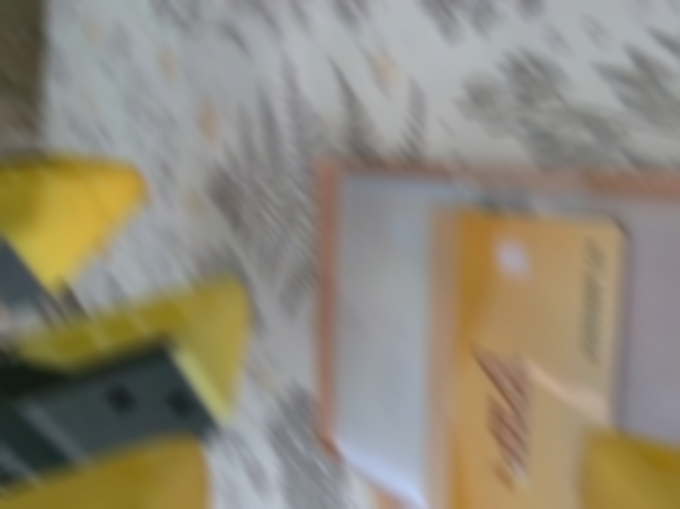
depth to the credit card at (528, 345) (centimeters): 15
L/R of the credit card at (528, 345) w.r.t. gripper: right
